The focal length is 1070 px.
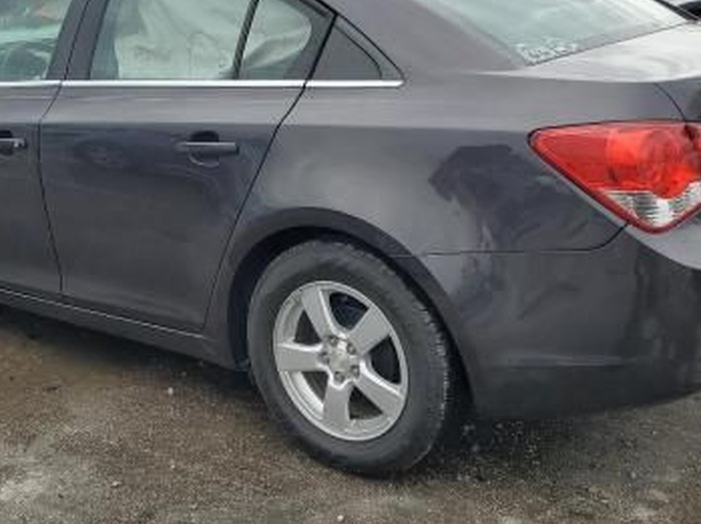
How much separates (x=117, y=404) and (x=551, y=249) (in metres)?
1.77

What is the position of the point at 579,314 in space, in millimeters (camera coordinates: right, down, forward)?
(577, 132, 2727)

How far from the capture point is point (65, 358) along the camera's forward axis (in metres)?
4.18

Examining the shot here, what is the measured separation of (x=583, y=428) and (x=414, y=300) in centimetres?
93

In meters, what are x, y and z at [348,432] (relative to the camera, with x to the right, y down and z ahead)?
(-0.01, 0.51, 3.18)

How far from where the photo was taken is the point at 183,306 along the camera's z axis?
3463mm

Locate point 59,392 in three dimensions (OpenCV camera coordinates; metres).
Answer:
(-1.07, 0.48, 3.86)

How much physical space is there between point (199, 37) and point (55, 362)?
58.5 inches

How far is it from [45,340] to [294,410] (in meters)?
1.54

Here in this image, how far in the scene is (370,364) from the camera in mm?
3107

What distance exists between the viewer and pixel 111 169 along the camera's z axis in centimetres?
349

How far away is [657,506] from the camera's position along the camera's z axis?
304 cm

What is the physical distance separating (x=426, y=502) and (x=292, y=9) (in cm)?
151

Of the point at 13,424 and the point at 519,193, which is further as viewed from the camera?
the point at 13,424

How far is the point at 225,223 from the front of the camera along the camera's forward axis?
3.24 metres

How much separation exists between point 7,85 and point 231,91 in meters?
1.10

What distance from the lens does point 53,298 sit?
3.86m

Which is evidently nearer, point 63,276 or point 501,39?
point 501,39

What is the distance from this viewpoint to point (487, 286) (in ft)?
9.15

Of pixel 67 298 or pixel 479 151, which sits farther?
pixel 67 298

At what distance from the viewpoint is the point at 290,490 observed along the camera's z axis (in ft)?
10.4
